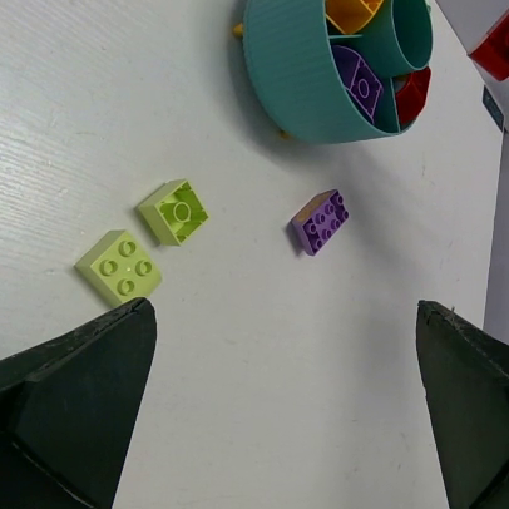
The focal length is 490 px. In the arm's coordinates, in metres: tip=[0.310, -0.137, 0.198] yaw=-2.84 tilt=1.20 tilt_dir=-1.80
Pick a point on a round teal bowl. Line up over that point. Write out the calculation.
Round teal bowl: at (292, 69)
Where the gripper would land: (19, 296)
Error right in the image ≈ 0.142 m
Error up in the image ≈ 0.154 m
Image right, in the arm's axes = (cos(yaw), sin(yaw)) = (cos(-2.84), sin(-2.84)) = (-0.955, -0.297)
Image up, in the arm's axes = (-sin(yaw), cos(yaw)) = (0.297, -0.955)
Move = error right × image right + error up × image up = 0.142 × (-0.955, -0.297) + 0.154 × (0.297, -0.955) = (-0.090, -0.189) m
Target = tip + move = (0.310, -0.137) + (-0.090, -0.189) = (0.220, -0.326) m
Distance to move = √((-0.090)² + (-0.189)²) = 0.209 m
Lined up before the move (within 0.02 m)? 0.209 ≥ 0.02, so no
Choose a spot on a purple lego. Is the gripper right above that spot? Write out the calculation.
Purple lego: at (359, 80)
Where the gripper would land: (19, 296)
Error right in the image ≈ 0.179 m
Error up in the image ≈ 0.150 m
Image right, in the arm's axes = (cos(yaw), sin(yaw)) = (cos(-2.84), sin(-2.84)) = (-0.955, -0.297)
Image up, in the arm's axes = (-sin(yaw), cos(yaw)) = (0.297, -0.955)
Move = error right × image right + error up × image up = 0.179 × (-0.955, -0.297) + 0.150 × (0.297, -0.955) = (-0.126, -0.196) m
Target = tip + move = (0.310, -0.137) + (-0.126, -0.196) = (0.184, -0.333) m
Distance to move = √((-0.126)² + (-0.196)²) = 0.233 m
Lined up (within 0.02 m)? 0.233 ≥ 0.02, so no
